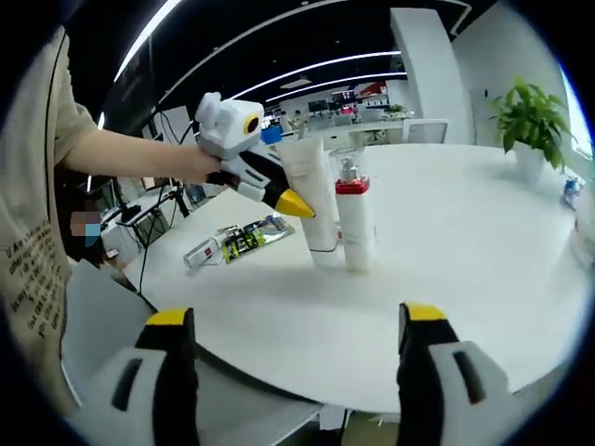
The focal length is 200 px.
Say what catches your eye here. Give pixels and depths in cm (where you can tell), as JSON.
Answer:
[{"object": "green-printed tube", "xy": [250, 240], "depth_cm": 41.9}, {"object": "white tube", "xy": [312, 205], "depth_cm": 24.3}, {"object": "pump bottle", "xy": [354, 223], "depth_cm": 22.8}, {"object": "small clear bottle", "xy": [202, 251]}]

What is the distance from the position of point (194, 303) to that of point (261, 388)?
200mm

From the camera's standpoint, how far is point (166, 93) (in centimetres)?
275.8

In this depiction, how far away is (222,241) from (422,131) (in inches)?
48.15

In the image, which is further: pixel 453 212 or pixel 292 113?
pixel 292 113

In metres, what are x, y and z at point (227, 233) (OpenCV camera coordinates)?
(-0.168, 0.028, 0.458)

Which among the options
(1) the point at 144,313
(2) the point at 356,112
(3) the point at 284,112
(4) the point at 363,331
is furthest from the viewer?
(3) the point at 284,112

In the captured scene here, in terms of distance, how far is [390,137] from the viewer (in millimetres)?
3958

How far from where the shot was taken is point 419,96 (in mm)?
1699

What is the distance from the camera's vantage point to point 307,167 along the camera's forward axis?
0.721ft

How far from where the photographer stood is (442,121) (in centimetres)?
85.5

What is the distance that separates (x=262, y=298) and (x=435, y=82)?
2.850 m

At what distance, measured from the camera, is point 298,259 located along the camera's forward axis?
1.077 ft

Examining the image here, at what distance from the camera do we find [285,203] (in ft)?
0.764

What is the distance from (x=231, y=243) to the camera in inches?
16.81

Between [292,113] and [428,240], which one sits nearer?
[428,240]

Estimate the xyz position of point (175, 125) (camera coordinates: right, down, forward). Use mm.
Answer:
(-2952, -2356, 3690)

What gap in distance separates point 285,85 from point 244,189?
21.281 ft
